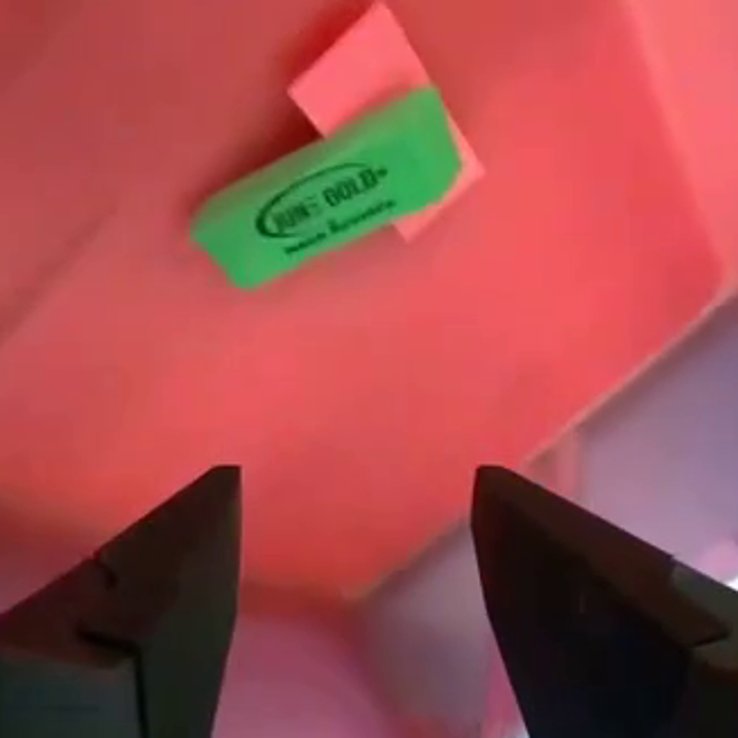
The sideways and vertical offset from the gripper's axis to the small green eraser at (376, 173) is 3 mm to the right and 45 mm up.
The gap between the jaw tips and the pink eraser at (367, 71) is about 72 mm.
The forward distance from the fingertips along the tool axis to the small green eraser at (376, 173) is 37 mm.
